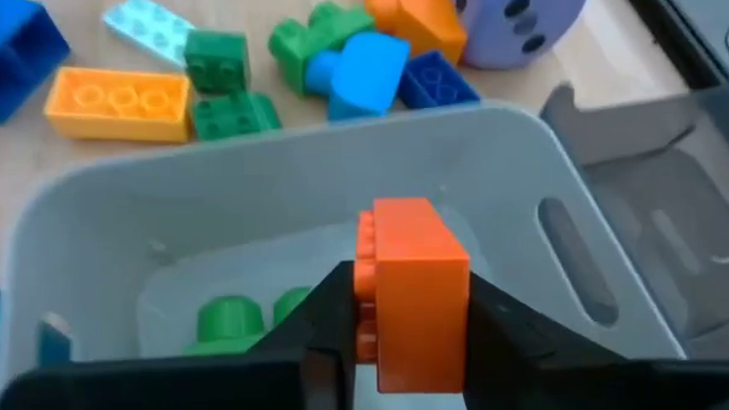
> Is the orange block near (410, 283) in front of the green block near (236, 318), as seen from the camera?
yes
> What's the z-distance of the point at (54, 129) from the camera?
~21.7 cm
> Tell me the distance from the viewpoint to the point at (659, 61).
~33.4 cm
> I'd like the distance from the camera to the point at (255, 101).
~22.2 cm
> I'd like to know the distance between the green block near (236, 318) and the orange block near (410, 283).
~10.6 cm
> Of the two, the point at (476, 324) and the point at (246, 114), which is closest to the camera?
the point at (476, 324)
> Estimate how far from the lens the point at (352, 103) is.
~21.9 cm
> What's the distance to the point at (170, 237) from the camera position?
~17.6 cm
